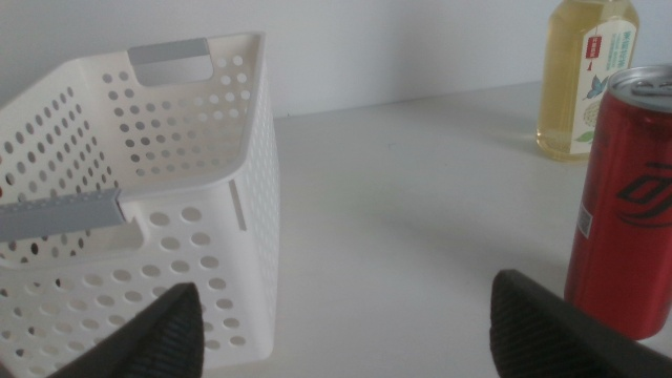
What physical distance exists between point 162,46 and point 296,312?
269 millimetres

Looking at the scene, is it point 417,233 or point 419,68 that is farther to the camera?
point 419,68

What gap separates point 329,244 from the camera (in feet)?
1.252

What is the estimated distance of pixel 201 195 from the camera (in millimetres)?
229

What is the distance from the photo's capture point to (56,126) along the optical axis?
0.392 metres

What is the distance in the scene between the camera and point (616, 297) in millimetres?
265

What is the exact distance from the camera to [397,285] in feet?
1.086

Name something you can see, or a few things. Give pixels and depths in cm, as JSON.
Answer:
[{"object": "basket", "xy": [158, 210], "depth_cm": 22.9}, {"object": "can", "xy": [628, 200], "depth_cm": 23.3}, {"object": "tea bottle", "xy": [586, 78], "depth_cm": 41.0}]

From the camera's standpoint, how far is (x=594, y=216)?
0.255 metres

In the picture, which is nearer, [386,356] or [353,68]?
[386,356]

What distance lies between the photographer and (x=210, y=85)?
440mm

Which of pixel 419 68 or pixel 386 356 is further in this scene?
pixel 419 68

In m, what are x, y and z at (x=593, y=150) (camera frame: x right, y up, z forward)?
(0.134, 0.020, 0.249)

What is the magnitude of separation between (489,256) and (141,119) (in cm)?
33.3

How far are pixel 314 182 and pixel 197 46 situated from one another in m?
0.164

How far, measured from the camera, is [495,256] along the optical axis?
13.60 inches

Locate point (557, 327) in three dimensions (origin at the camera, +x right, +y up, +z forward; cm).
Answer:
(4.1, -2.5, 8.8)

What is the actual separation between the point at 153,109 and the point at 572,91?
382 millimetres
